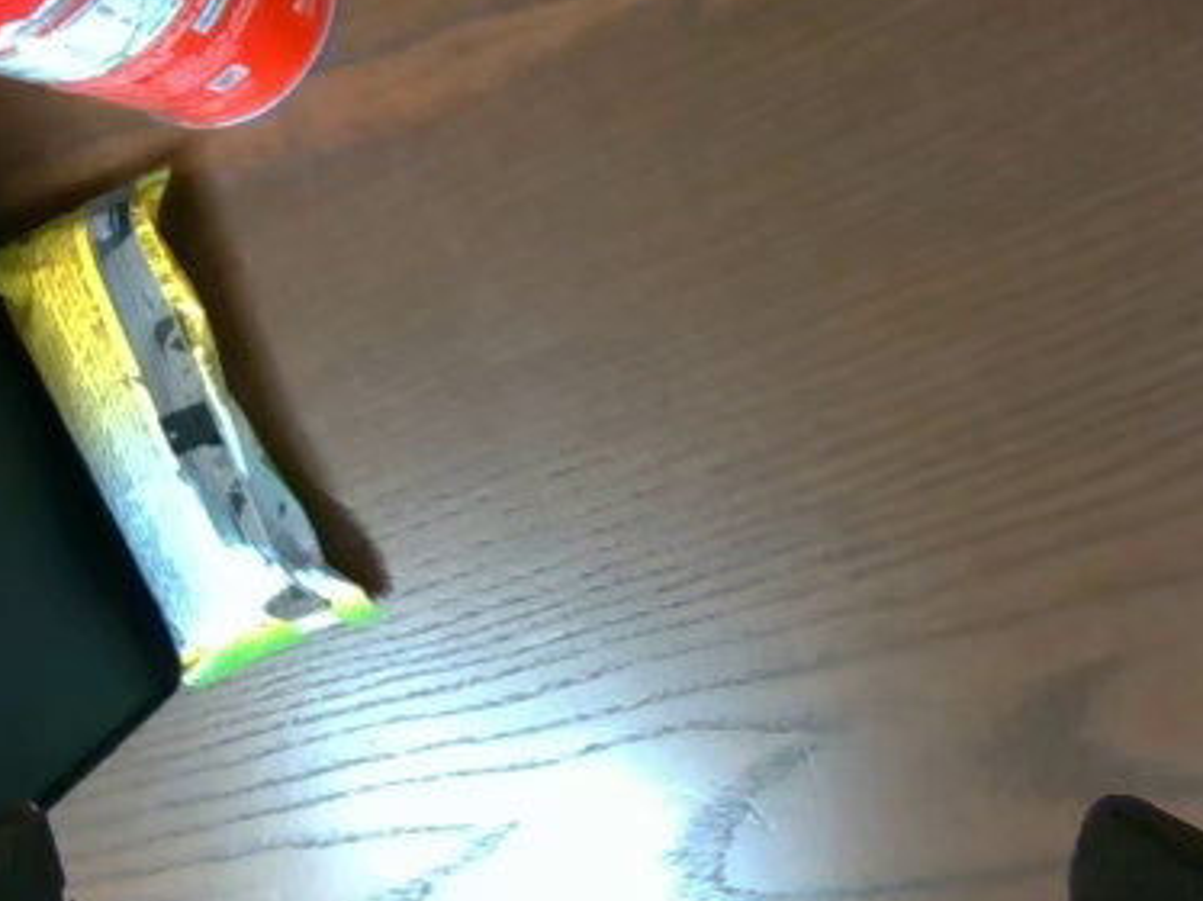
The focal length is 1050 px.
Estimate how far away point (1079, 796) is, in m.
0.272
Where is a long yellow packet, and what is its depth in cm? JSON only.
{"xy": [104, 310], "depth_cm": 24.5}
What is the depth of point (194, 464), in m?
0.252
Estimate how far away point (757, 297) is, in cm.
25.2
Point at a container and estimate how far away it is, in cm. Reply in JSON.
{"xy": [162, 17], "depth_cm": 18.1}
